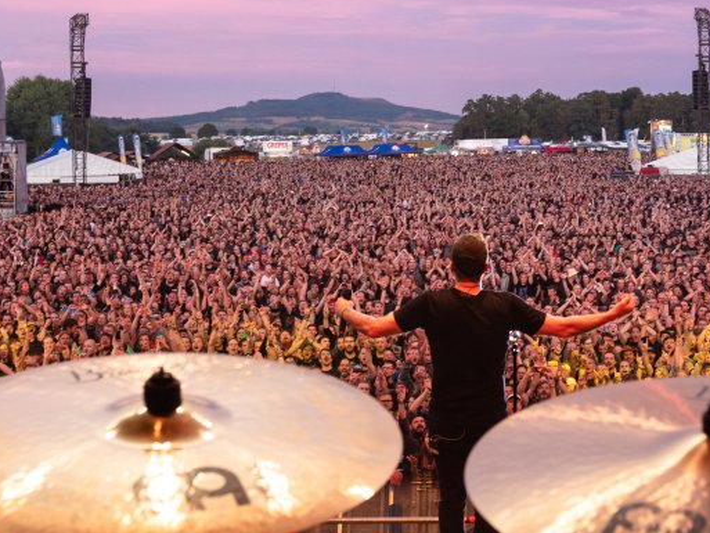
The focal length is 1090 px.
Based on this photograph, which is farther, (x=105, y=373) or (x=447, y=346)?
(x=447, y=346)

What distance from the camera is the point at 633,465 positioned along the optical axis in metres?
2.61

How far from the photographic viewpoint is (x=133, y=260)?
17.7 m

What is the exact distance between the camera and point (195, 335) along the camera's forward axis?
37.6 feet

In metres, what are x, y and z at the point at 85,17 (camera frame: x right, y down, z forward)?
(-10.50, -9.71, 42.85)

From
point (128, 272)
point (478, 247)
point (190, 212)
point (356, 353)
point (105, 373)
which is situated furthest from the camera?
point (190, 212)

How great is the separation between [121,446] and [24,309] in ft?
36.5

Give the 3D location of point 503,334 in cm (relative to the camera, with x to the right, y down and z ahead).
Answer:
(62, 28, 453)

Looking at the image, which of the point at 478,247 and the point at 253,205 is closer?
the point at 478,247

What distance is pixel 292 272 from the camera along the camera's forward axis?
1627 cm

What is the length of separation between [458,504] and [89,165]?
175 feet

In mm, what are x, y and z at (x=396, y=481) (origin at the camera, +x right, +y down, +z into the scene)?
(278, 1423, 7282)

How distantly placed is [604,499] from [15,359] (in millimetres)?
9395

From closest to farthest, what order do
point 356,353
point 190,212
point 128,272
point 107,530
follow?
point 107,530
point 356,353
point 128,272
point 190,212

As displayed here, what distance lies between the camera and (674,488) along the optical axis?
249cm

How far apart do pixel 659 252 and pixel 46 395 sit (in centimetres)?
1683

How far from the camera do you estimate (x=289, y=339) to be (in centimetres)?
1134

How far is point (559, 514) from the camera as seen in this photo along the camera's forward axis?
2.50m

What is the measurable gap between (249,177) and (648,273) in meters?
36.9

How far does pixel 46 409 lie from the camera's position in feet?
9.72

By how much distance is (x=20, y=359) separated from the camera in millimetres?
11023

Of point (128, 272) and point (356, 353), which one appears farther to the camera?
point (128, 272)

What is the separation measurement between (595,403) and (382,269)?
13.2 m
